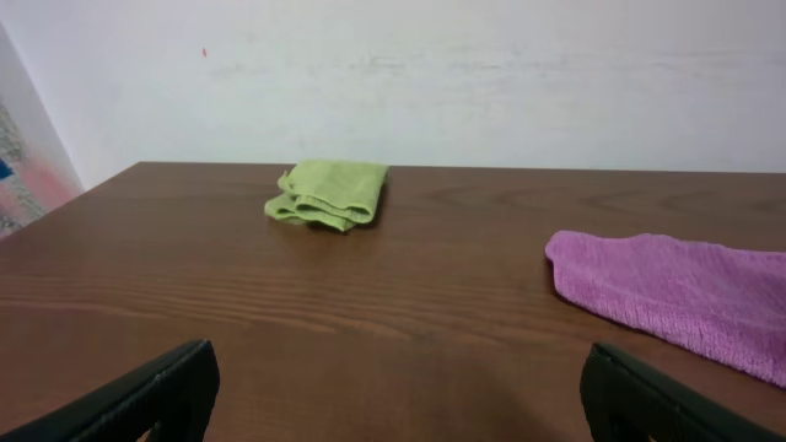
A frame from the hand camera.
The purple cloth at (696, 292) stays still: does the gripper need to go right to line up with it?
yes

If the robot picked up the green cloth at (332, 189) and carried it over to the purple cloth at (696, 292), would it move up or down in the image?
down

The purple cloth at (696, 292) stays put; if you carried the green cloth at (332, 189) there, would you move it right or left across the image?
right

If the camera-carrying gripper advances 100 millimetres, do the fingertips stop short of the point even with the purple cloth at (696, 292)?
yes

